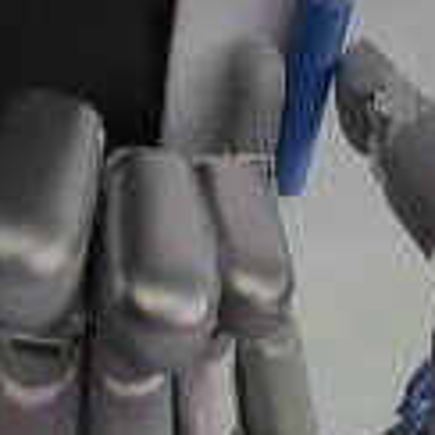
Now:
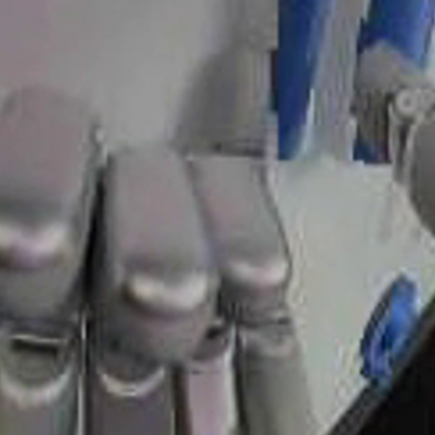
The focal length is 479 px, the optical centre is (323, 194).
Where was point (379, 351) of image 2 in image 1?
[420, 399]
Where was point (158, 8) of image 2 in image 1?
[430, 10]
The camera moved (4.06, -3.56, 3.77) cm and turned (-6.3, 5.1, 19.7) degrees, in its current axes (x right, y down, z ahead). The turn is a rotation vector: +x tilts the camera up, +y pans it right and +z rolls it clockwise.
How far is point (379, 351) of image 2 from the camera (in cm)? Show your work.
Match in image 1: (420, 399)
Lens distortion: too large to triangulate
Depth ~ 35.3 cm
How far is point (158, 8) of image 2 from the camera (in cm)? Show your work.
Match in image 1: (430, 10)
Lens distortion: too large to triangulate
Depth ~ 10.8 cm
